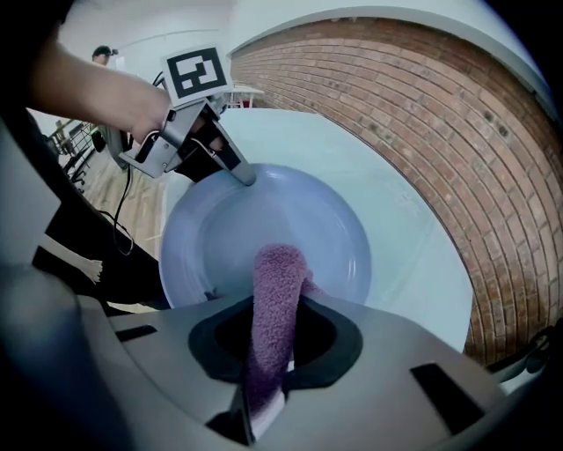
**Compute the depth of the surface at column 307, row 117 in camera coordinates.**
56.1cm or so.

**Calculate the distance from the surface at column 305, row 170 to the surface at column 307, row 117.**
Around 50.8cm.

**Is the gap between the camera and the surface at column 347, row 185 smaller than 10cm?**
No

